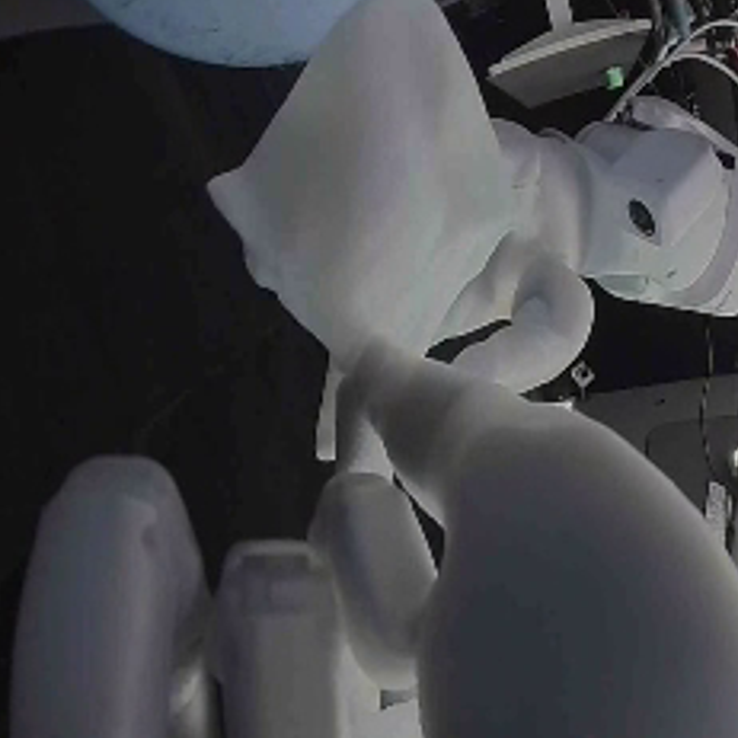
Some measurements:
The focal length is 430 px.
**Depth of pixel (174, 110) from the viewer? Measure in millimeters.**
671

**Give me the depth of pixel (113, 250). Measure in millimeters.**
564

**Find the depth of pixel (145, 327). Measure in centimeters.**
59.5

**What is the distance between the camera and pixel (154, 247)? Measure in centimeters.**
62.3

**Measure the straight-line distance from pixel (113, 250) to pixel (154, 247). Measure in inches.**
2.7

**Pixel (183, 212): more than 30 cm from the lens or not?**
yes

